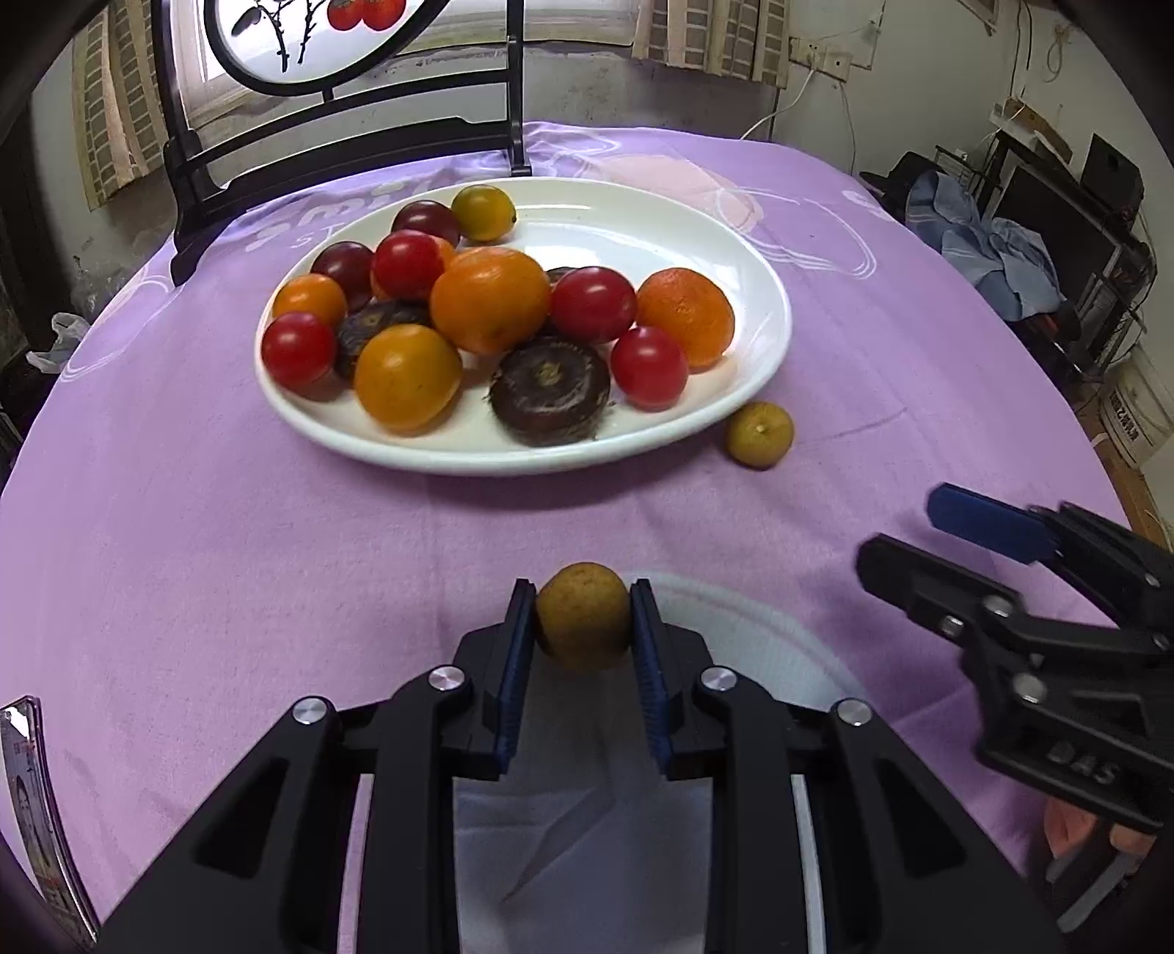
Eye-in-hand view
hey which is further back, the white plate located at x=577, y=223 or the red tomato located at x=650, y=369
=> The white plate is more distant.
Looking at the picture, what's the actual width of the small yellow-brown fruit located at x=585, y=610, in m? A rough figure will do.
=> 0.02 meters, roughly.
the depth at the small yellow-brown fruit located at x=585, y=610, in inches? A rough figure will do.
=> The depth is 4 inches.
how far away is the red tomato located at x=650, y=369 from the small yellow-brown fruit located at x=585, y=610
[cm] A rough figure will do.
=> That's roughly 9 centimeters.
